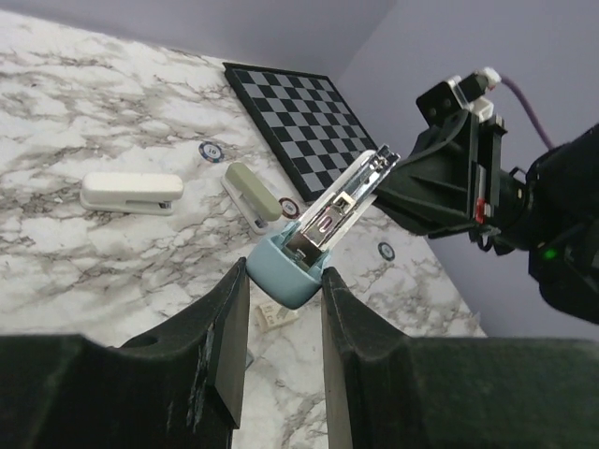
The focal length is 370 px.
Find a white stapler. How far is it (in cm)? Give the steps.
Position in the image: (131, 192)
Edge pixels: (131, 213), (132, 173)
Size in pixels = √((132 − 131)² + (213 − 173)²) = 40 px
True size ≈ 4.7 cm
Depth = focal length × true size / size in pixels = 370 × 4.7 / 40 = 43.5 cm
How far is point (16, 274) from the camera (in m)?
0.333
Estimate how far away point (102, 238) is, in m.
0.396
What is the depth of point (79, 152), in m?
0.435
